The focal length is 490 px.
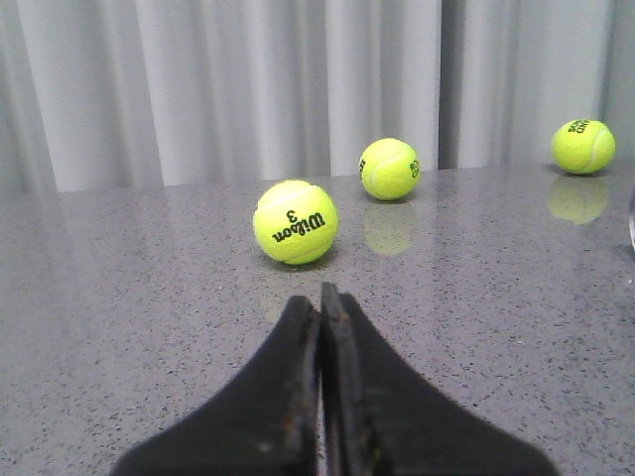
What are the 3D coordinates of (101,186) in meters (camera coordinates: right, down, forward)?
(-0.289, -0.042, 0.658)

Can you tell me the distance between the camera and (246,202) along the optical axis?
1.828 feet

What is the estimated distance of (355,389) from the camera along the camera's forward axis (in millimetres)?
73

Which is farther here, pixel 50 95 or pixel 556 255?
pixel 50 95

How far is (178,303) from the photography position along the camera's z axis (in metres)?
0.34

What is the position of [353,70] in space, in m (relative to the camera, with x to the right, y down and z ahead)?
(0.044, -0.181, 0.604)

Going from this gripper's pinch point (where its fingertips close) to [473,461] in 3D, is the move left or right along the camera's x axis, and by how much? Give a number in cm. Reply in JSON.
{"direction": "right", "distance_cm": 1.7}

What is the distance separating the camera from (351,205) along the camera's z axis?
0.53 metres

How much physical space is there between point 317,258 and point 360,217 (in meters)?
0.12

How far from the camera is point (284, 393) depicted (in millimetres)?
71

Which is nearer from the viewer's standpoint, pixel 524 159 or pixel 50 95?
pixel 50 95

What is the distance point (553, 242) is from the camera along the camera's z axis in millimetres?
408

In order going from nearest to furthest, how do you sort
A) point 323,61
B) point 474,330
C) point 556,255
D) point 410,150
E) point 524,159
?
point 474,330, point 556,255, point 410,150, point 323,61, point 524,159

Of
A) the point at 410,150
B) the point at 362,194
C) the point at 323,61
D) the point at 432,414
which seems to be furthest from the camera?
the point at 323,61

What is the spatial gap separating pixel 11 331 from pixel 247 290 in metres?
0.15

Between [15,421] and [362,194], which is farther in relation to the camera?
[362,194]

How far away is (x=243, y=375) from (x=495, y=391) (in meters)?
0.20

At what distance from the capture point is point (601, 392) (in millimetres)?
237

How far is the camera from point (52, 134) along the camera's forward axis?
2.013ft

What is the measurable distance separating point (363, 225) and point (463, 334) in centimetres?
19.5

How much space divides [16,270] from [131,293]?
0.13 meters

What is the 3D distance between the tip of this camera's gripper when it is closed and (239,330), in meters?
0.20

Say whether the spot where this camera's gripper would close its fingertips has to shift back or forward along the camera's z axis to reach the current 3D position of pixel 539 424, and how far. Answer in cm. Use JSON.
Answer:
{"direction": "forward", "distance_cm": 10.3}

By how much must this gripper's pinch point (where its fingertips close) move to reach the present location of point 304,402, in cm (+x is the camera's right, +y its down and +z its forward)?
(-0.2, -0.7, -4.7)

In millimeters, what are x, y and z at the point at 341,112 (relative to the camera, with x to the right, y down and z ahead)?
(30, -132, 613)

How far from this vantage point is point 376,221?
1.558 feet

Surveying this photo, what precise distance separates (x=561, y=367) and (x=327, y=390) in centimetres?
19.8
